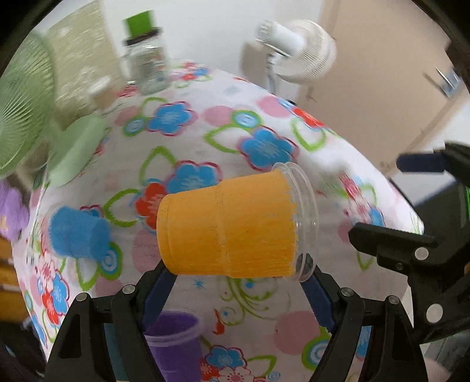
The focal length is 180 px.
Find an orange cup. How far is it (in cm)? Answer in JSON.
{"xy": [231, 225], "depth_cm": 8.5}
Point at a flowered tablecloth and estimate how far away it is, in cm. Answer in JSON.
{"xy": [205, 147], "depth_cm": 24.5}
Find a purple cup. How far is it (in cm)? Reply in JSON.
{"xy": [176, 341], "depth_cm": 10.5}
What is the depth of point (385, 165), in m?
0.977
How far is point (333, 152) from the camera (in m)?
0.249
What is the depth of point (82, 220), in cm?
15.5
